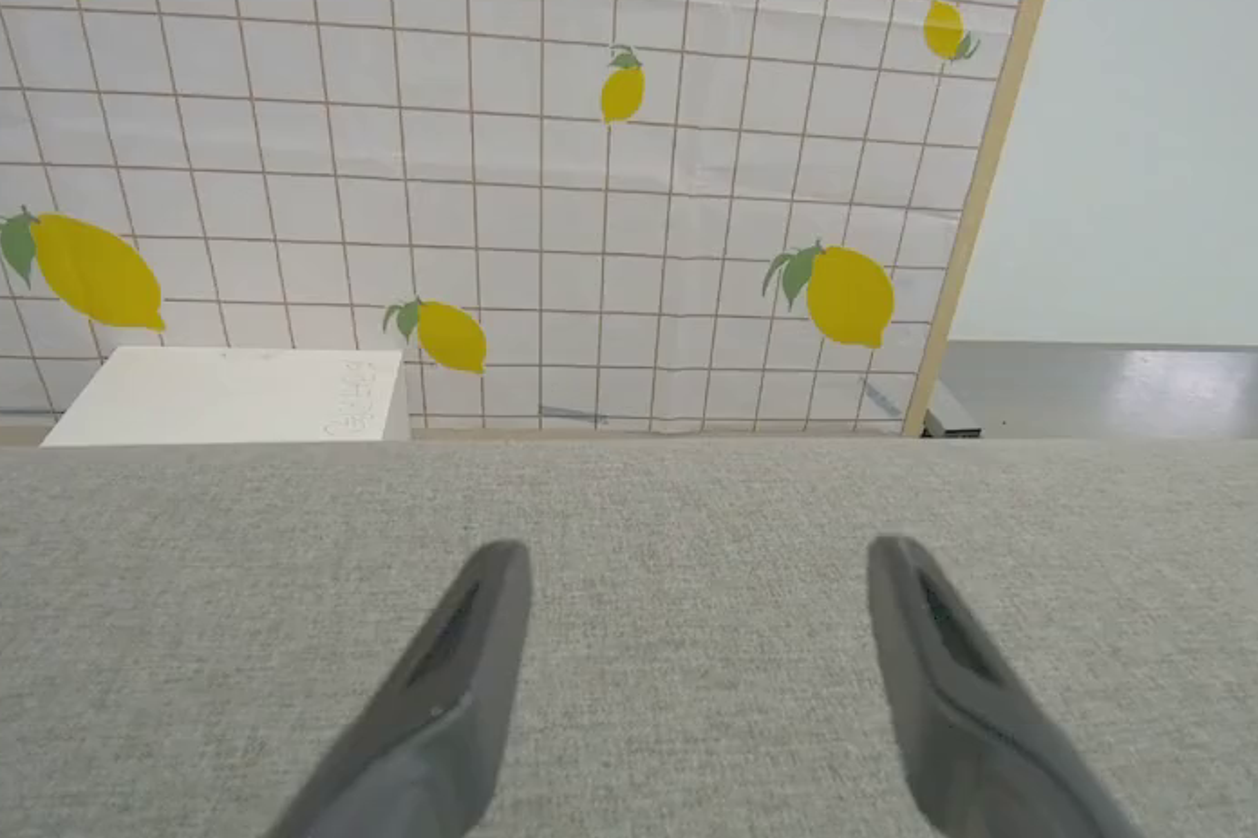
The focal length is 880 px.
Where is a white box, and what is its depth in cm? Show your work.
Location: (234, 398)
Edges: (77, 397), (403, 391)
Apparent size = sqrt((403 - 77)^2 + (397 - 391)^2) = 326 px
Physical size ≈ 23.2 cm
Distance from the camera = focal length * physical size / apparent size = 880 * 23.2 / 326 = 62.6 cm
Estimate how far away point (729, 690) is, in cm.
16.4
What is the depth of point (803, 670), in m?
0.171
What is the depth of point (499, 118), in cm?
63.7
